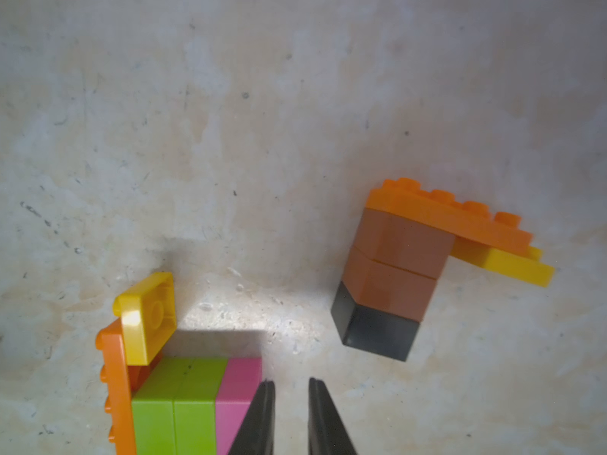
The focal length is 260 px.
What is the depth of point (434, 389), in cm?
15.4
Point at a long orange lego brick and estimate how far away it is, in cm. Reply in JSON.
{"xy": [433, 207], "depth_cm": 10.2}
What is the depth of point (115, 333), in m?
0.11
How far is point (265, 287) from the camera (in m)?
0.14
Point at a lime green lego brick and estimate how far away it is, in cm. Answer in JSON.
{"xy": [195, 433], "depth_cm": 12.2}
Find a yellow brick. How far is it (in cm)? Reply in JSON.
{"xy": [494, 259], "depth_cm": 10.5}
